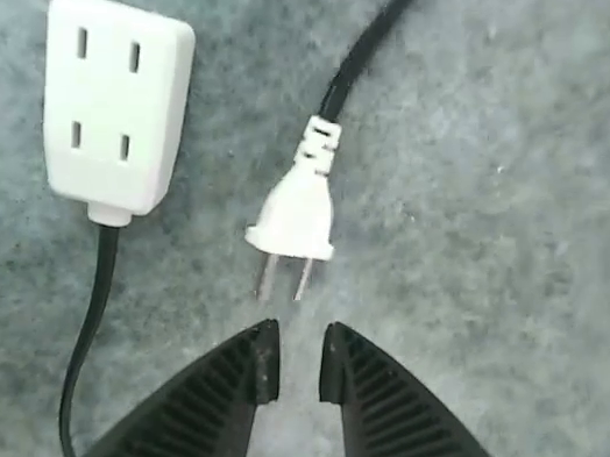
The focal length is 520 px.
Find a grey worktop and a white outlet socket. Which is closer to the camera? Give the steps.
Grey worktop: pixel (545, 207), depth: about 15.7 cm
White outlet socket: pixel (115, 97), depth: about 12.7 cm
Comparison: 12.7 < 15.7
Closer: white outlet socket
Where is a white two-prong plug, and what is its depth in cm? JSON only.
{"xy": [295, 219], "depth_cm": 14.6}
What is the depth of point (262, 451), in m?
0.195
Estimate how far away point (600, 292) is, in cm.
16.8
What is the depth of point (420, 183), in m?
0.155
